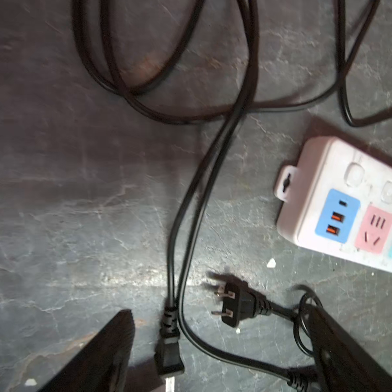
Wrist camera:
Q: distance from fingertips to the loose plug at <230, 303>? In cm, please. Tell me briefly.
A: The fingertips are 8.2 cm from the loose plug at <230, 303>.
